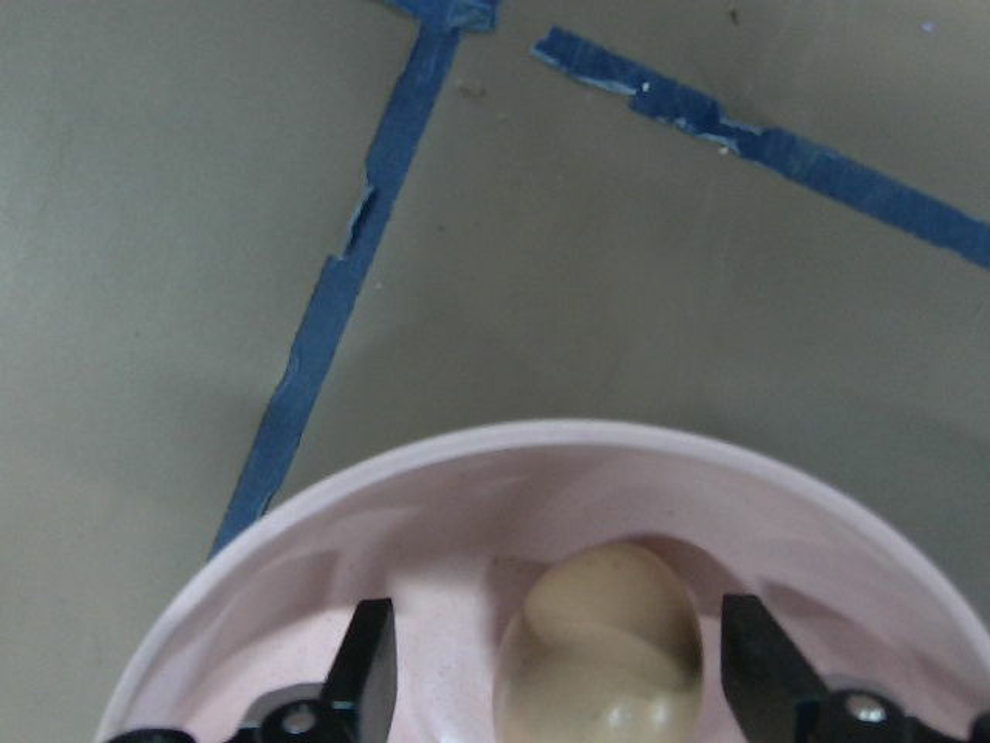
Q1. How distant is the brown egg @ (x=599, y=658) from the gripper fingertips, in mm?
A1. 13 millimetres.

